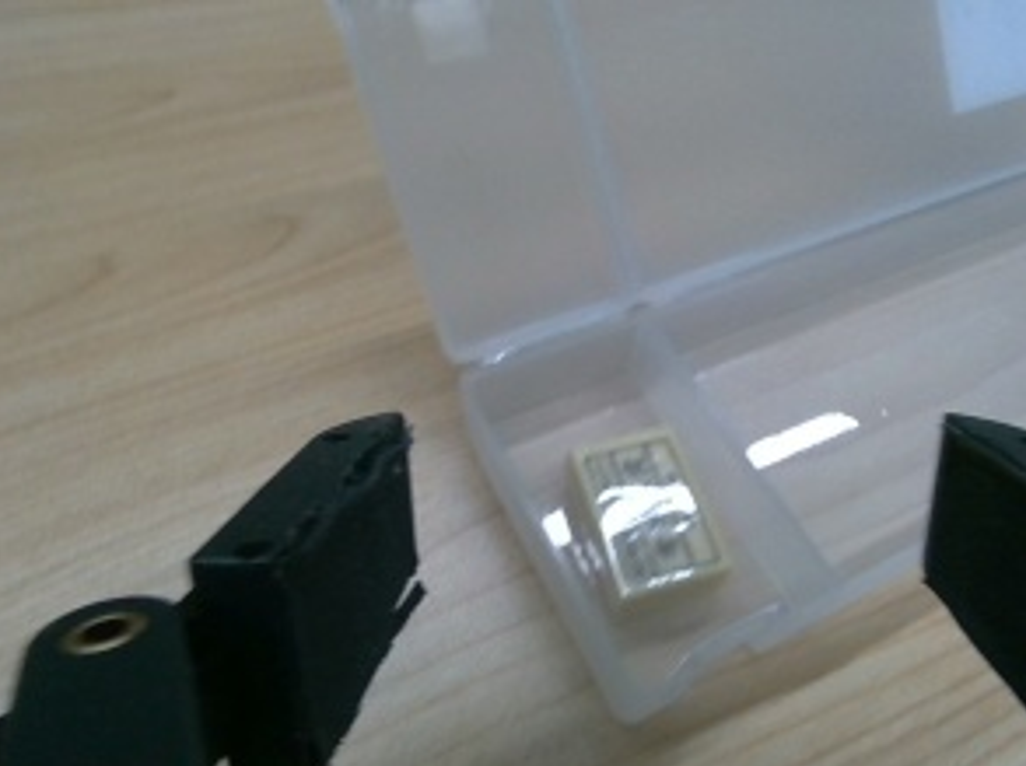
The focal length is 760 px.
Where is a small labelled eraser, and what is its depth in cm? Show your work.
Location: (635, 477)
Opposite edges: (625, 439), (673, 593)
Size in pixels = √((673 - 625)² + (593 - 439)²) = 161 px
Physical size ≈ 3.3 cm
Depth = focal length · physical size / size in pixels = 760 · 3.3 / 161 = 15.6 cm
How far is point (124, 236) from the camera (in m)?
0.182
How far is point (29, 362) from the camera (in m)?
0.161
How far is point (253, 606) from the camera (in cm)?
6.8
